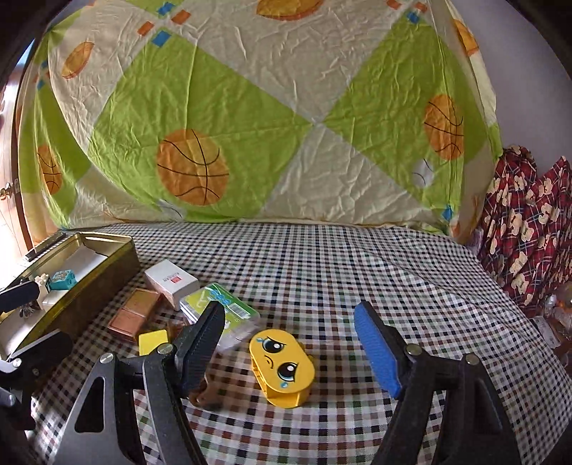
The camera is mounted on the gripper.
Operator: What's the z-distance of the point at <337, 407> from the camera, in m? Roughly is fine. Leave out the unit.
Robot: 0.13
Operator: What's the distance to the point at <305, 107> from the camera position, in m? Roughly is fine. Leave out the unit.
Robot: 0.34
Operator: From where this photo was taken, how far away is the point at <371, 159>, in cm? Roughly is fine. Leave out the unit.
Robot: 38
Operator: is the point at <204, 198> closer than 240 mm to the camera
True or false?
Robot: False.
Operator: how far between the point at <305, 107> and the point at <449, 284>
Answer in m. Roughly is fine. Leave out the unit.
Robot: 0.39
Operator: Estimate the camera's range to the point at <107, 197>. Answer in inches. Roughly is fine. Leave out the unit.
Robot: 16
